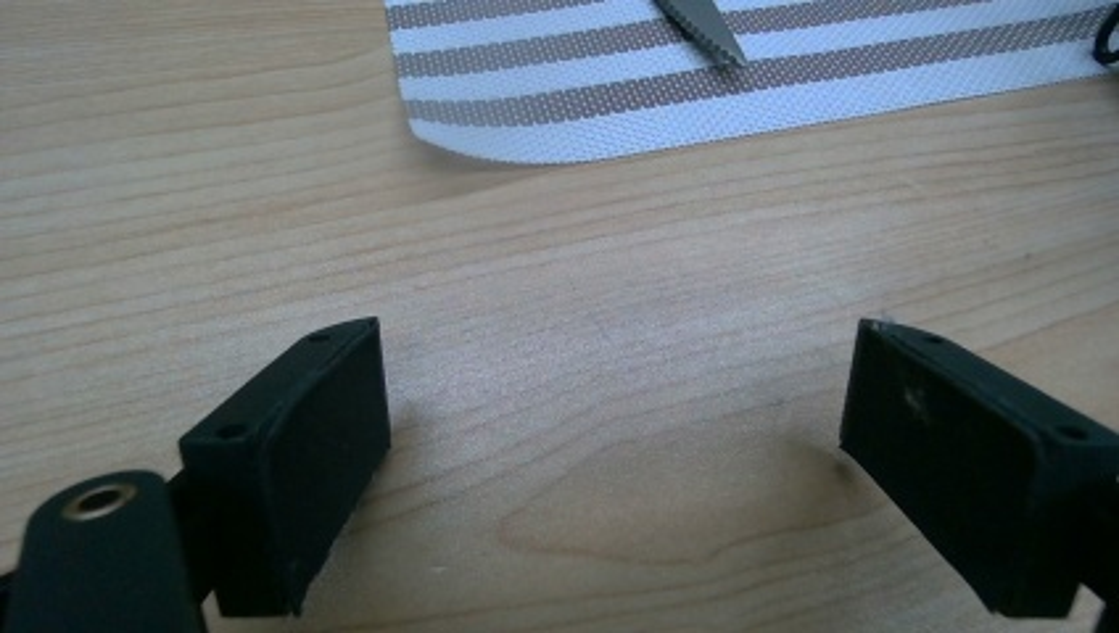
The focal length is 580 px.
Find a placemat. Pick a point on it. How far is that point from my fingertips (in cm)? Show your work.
Where the fingertips would meet: pixel (609, 355), depth ≈ 11.4 cm
Placemat: pixel (544, 80), depth ≈ 15.1 cm
Forward = object depth - fingertip depth = 15.1 - 11.4 = 3.7 cm
Right of the fingertips ≈ -1.4 cm
Down from the fingertips ≈ -7.0 cm
Distance = sqrt(forward^2 + right^2 + down^2) = sqrt(3.7^2 + (-1.4)^2 + (-7.0)^2) = 8.0 cm
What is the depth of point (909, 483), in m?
0.08
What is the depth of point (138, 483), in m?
0.06
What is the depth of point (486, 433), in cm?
10.6
